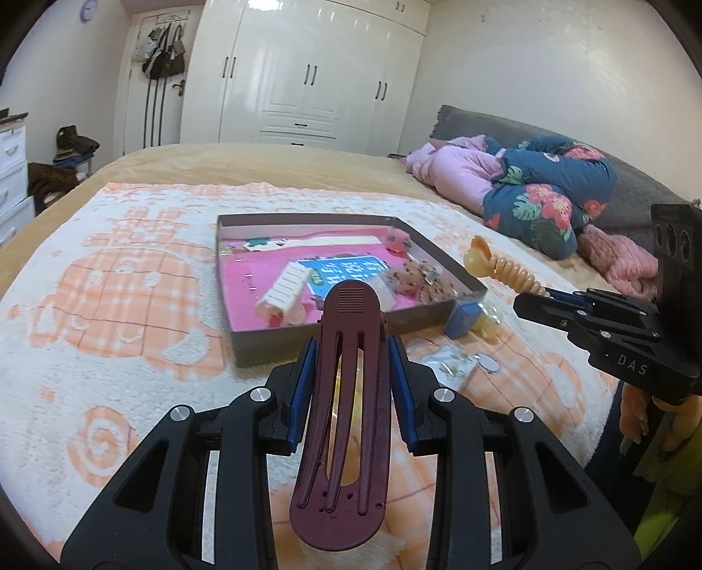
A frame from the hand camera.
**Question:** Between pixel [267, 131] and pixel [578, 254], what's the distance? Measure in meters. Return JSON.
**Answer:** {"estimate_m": 2.615}

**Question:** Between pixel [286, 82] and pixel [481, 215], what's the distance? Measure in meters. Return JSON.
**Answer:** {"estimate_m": 2.290}

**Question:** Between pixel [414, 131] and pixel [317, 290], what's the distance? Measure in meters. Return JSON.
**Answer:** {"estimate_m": 2.896}

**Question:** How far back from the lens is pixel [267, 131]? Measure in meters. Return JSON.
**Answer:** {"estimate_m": 2.246}

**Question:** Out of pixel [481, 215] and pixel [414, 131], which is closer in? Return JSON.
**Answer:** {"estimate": "pixel [481, 215]"}

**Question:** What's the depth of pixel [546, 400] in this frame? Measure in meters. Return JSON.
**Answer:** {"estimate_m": 0.203}

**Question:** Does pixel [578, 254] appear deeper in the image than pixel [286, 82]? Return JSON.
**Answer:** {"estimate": false}

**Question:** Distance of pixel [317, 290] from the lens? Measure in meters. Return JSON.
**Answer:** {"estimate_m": 0.300}

